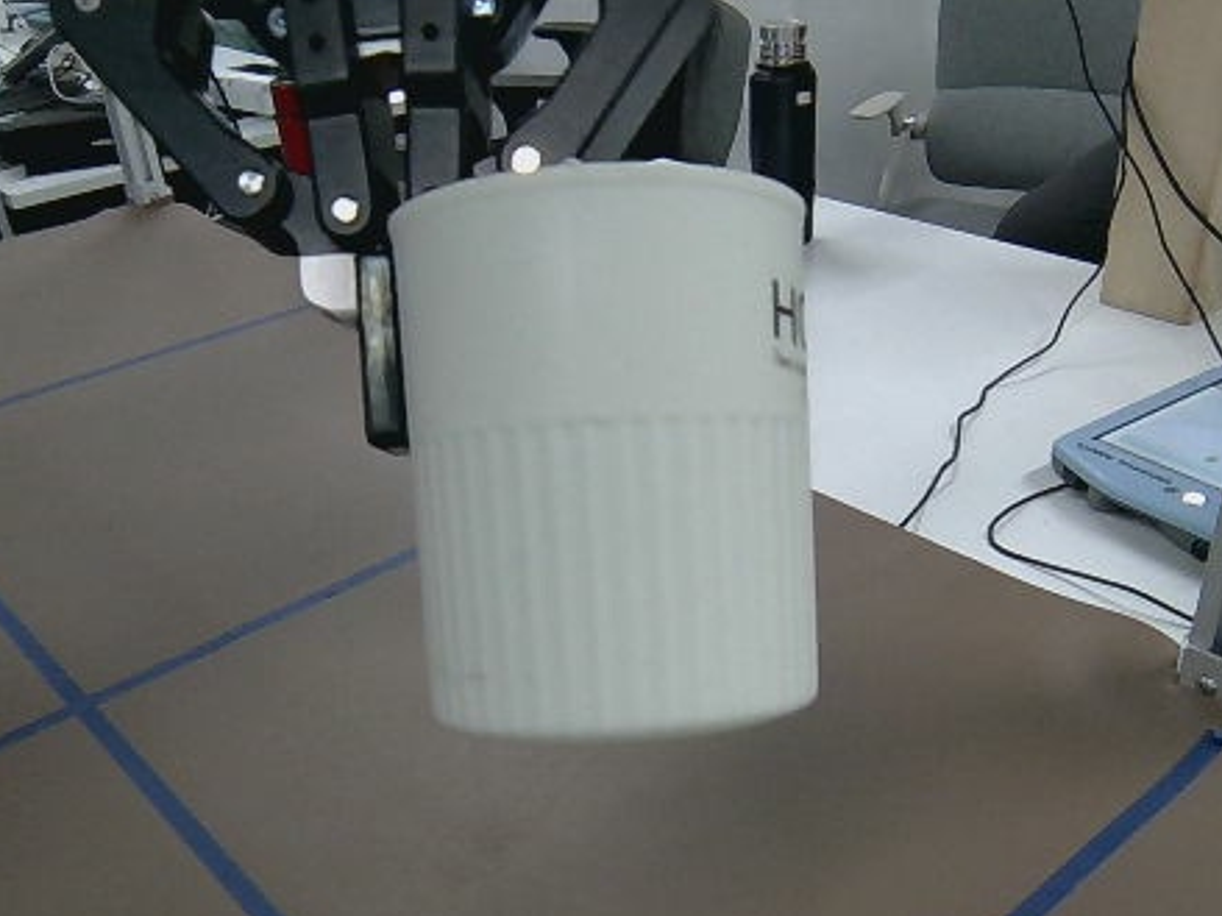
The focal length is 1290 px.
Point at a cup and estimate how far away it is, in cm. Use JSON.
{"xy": [602, 313], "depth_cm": 23.6}
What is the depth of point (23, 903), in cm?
52.1
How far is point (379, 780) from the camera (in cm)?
57.1
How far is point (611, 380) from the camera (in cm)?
23.8
